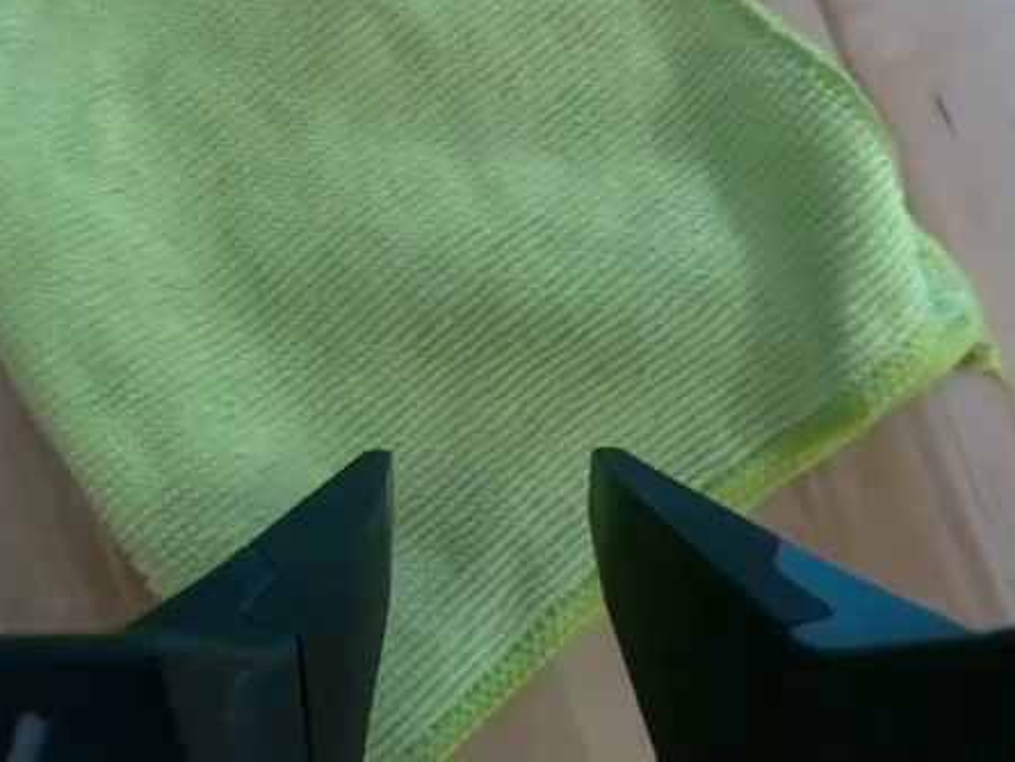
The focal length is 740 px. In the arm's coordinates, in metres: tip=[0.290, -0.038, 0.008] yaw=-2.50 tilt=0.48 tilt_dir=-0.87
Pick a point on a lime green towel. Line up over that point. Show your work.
Lime green towel: at (434, 199)
Spot straight below the gripper: (490, 476)
Gap right in the picture ≈ -0.009 m
Gap up in the picture ≈ 0.048 m
Picture right, in the arm's axes = (cos(yaw), sin(yaw)) = (cos(-2.50), sin(-2.50)) = (-0.801, -0.598)
Picture up, in the arm's axes = (-sin(yaw), cos(yaw)) = (0.598, -0.801)
Move = gap right * picture right + gap up * picture up = -0.009 * (-0.801, -0.598) + 0.048 * (0.598, -0.801) = (0.036, -0.033) m
New position = tip + move = (0.290, -0.038) + (0.036, -0.033) = (0.326, -0.071) m
Length of the move = sqrt(0.036^2 + (-0.033)^2) = 0.049 m
Lined up before the move (within 0.02 m)? 0.049 >= 0.02, so no
